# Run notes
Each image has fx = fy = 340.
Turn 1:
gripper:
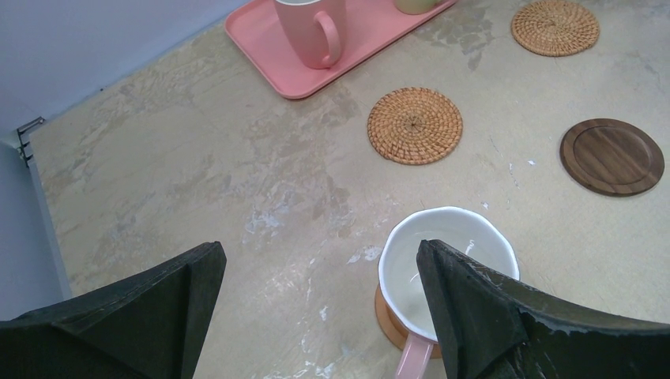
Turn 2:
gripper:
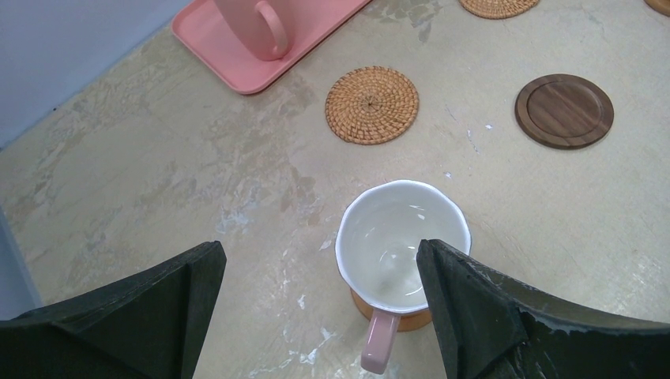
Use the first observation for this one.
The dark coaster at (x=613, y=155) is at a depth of 13.3 in.
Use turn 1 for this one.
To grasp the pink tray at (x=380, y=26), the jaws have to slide right.
